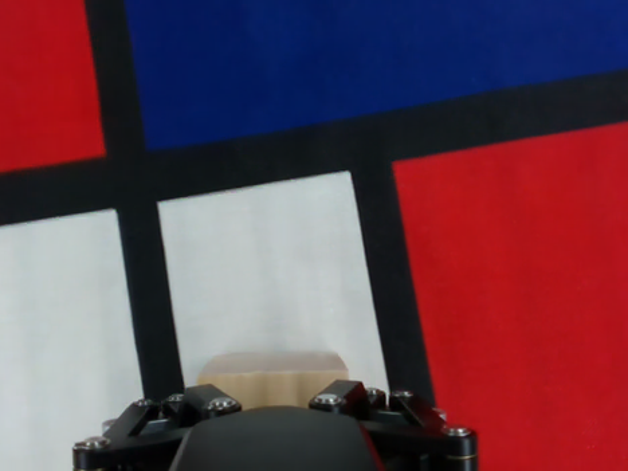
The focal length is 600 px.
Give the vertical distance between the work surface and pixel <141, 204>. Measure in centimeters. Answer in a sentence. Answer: Its height is 0.0 centimeters.
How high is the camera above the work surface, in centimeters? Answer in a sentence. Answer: The camera is at 30.1 centimeters.
